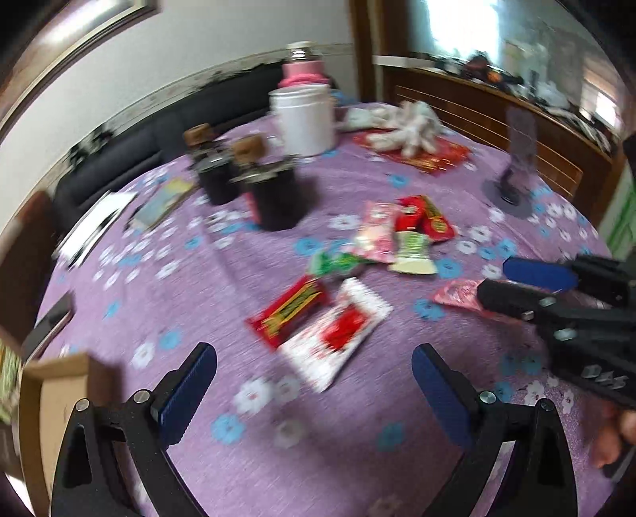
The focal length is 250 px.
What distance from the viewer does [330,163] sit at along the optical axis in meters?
0.317

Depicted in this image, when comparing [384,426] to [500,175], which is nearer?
[384,426]

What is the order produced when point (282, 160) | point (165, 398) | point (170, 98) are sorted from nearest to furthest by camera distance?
point (165, 398) → point (282, 160) → point (170, 98)

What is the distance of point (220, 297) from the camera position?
196 millimetres

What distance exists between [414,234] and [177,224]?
0.925 feet

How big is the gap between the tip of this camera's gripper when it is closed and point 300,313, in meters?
0.034

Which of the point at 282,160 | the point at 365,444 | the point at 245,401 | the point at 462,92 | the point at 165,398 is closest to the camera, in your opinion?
the point at 165,398

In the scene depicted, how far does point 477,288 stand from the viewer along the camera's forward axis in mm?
126

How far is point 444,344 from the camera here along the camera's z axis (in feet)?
0.487

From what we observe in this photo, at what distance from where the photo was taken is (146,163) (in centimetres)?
95.1

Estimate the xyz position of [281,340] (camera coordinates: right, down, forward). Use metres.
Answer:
(-0.022, 0.045, 0.161)

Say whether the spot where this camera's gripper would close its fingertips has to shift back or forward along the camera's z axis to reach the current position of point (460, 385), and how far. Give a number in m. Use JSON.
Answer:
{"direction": "back", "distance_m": 0.060}

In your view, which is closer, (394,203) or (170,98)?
(394,203)

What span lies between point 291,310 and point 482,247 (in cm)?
18.8

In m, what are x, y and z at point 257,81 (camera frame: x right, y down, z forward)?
(-0.310, -1.049, 1.001)

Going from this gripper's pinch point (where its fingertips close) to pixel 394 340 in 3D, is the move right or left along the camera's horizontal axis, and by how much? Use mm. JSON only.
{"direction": "right", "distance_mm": 56}

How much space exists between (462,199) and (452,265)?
0.302 feet

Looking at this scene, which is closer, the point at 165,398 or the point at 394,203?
the point at 165,398

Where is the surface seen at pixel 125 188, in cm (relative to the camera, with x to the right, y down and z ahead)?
(-43.7, -19.8, 41.4)

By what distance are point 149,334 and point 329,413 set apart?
0.169 meters

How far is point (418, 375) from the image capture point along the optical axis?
9.9 centimetres

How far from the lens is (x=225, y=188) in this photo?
10.90 inches

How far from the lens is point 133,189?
39.5cm

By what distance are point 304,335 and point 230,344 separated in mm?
59

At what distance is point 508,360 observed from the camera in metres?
0.128

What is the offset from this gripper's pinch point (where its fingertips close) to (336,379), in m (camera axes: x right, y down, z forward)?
(0.015, 0.033, 0.016)
